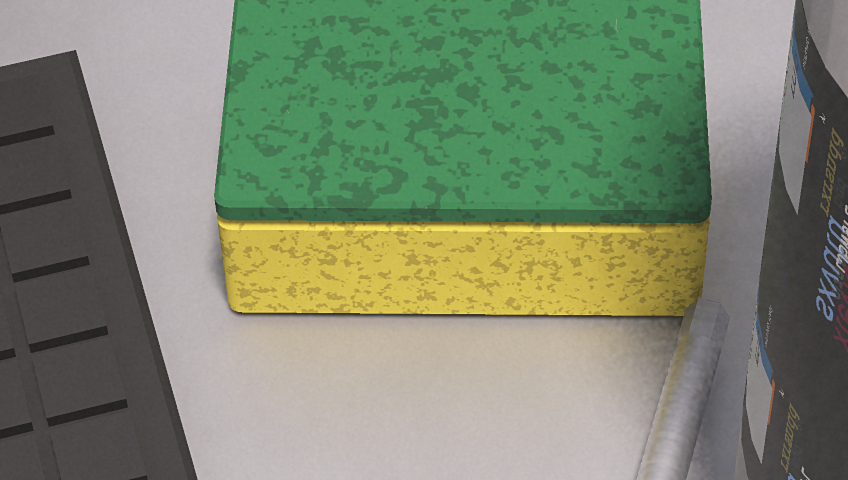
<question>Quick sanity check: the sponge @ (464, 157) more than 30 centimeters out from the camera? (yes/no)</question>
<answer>yes</answer>
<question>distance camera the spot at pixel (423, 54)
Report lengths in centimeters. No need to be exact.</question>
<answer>approximately 53 centimeters</answer>
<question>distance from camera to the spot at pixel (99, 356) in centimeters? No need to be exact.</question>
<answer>approximately 50 centimeters</answer>
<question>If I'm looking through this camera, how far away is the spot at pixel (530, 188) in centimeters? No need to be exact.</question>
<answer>approximately 50 centimeters</answer>
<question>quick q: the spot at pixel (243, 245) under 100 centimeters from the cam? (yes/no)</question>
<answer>yes</answer>
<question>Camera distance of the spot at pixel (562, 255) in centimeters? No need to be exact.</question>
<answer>approximately 51 centimeters</answer>
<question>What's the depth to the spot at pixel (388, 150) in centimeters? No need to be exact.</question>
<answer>approximately 51 centimeters</answer>
